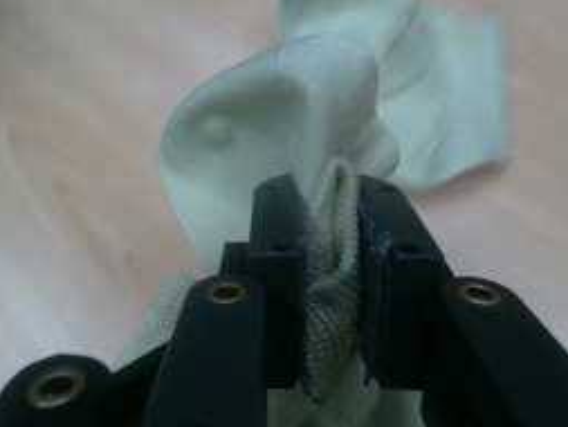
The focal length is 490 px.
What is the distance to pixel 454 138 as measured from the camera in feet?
0.671

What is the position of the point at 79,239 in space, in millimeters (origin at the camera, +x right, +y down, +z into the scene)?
(-84, 11, 198)

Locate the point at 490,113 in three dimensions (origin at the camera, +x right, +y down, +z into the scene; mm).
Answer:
(89, -43, 209)

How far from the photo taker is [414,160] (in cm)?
20.6

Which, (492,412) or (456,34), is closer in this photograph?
(492,412)

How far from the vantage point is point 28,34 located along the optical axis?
9.69 inches

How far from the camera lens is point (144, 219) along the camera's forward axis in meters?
0.202

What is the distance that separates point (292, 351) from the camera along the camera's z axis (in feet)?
0.252

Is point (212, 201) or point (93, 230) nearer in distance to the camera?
point (212, 201)

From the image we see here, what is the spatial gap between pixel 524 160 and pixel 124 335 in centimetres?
18.0

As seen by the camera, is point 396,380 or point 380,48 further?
point 380,48

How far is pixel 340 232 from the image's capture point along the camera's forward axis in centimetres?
9.3

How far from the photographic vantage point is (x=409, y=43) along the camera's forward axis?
0.227 metres

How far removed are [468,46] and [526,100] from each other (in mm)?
37

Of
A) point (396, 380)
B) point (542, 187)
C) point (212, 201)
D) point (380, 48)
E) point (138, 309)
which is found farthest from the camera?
point (380, 48)

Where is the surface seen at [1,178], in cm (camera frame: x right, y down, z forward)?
(-12.4, -1.5, 21.0)

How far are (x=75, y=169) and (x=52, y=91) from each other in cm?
4.8

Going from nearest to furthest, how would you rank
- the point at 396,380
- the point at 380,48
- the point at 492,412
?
the point at 492,412
the point at 396,380
the point at 380,48

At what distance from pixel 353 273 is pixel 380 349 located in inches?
0.60

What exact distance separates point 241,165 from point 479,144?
121 mm

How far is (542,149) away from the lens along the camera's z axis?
0.706 feet

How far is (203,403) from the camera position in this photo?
0.170 ft
